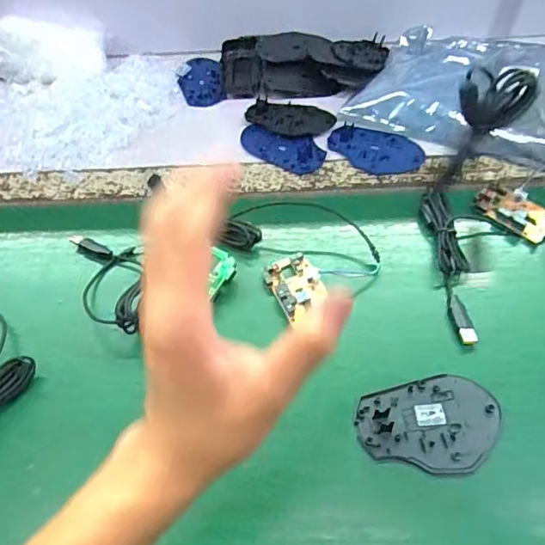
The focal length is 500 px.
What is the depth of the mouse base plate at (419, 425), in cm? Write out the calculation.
Opposite edges: (354, 423), (501, 423)
Real size ≈ 11.3 cm
Size in pixels = 501 - 354 = 147 px
Depth = focal length · real size / size in pixels = 500 · 11.3 / 147 = 38.4 cm
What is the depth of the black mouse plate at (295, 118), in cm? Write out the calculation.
Opposite edges: (244, 113), (334, 124)
Real size ≈ 11.0 cm
Size in pixels = √((334 - 244)² + (124 - 113)²) = 91 px
Depth = focal length · real size / size in pixels = 500 · 11.0 / 91 = 60.4 cm
